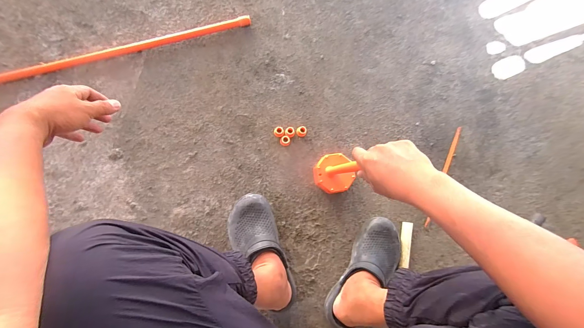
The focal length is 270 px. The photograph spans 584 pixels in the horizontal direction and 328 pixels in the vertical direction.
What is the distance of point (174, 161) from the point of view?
27.90 inches

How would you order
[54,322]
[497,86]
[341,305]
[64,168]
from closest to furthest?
[54,322], [341,305], [64,168], [497,86]

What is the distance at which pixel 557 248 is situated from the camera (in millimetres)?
239

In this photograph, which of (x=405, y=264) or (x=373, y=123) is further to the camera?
(x=373, y=123)

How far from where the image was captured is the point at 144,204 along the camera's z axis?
691mm

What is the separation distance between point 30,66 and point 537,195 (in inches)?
56.18

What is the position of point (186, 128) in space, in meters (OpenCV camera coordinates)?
(-0.285, -0.096, 0.721)

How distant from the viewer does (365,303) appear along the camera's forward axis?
55.8cm

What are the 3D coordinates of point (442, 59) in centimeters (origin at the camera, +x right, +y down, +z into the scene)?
(44.8, -31.2, 79.5)

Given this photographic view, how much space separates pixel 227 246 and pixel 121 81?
1.744ft

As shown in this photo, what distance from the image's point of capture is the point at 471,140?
0.77 meters

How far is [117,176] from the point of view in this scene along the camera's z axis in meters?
0.70

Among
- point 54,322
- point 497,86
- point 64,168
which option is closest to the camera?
point 54,322

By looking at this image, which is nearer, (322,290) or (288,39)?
(322,290)

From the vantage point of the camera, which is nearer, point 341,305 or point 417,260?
point 341,305

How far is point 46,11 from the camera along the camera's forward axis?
0.74 m

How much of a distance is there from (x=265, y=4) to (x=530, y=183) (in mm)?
920

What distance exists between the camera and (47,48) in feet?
2.38

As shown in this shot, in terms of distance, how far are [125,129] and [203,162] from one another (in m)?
0.22

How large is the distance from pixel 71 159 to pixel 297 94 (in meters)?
0.62

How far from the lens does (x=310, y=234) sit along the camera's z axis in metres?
0.71

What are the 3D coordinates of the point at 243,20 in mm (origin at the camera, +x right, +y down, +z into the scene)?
(-136, -398, 745)

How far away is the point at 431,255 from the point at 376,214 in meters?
0.19
